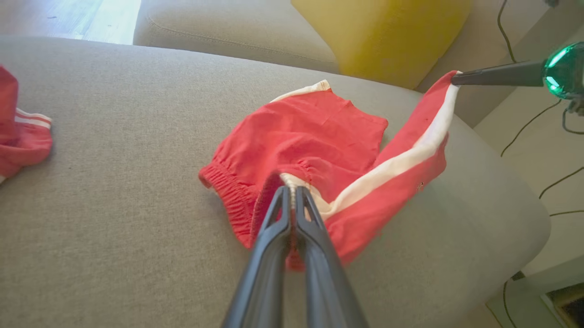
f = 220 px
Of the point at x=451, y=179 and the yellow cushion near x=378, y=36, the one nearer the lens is the point at x=451, y=179.
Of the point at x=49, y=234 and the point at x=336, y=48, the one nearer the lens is the point at x=49, y=234.
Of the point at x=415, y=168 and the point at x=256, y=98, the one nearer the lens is the point at x=415, y=168.
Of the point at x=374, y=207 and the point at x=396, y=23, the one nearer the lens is the point at x=374, y=207.
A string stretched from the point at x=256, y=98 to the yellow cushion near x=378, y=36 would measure 51cm.
